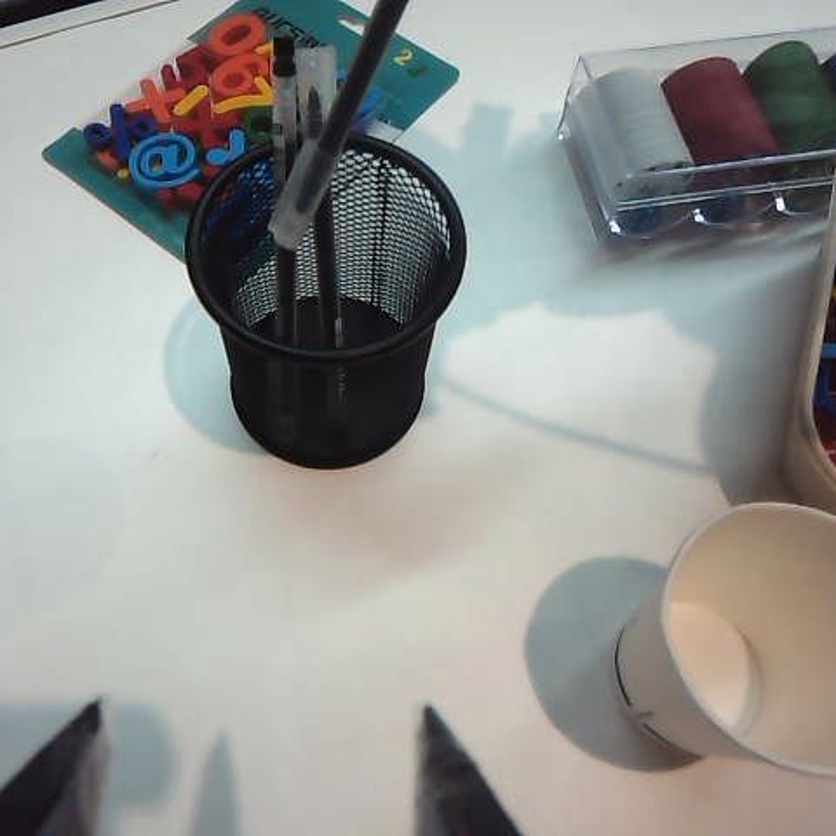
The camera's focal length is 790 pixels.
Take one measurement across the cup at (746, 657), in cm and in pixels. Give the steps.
Real size: about 6.9 cm
Opposite edges: (746, 505), (746, 756)
Apparent size = 756 - 505 = 251 px
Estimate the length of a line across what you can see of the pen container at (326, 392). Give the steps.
Real size: about 8.1 cm
Opposite edges: (222, 335), (464, 252)
Apparent size = sqrt((464 - 222)^2 + (335 - 252)^2) = 256 px
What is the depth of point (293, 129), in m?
0.261
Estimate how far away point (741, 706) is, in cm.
28.2
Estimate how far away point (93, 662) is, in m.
0.294
